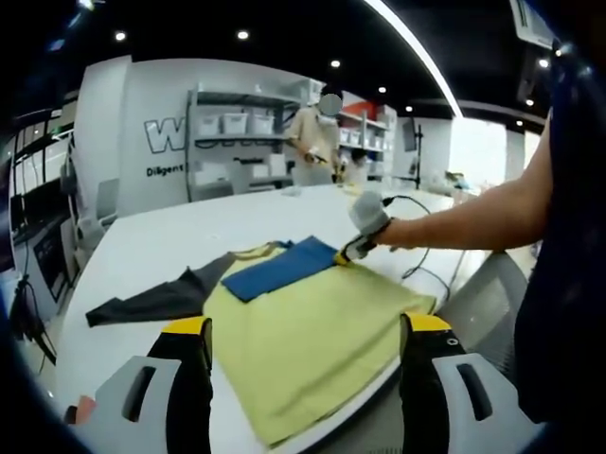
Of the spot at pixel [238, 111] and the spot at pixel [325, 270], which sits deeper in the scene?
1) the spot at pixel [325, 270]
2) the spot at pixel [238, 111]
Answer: 2
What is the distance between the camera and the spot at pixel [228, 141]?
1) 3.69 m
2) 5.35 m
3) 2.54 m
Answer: 3
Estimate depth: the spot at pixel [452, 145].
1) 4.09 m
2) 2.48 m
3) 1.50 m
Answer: 1
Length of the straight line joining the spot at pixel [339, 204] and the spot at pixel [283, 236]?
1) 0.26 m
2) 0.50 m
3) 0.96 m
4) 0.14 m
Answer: 2
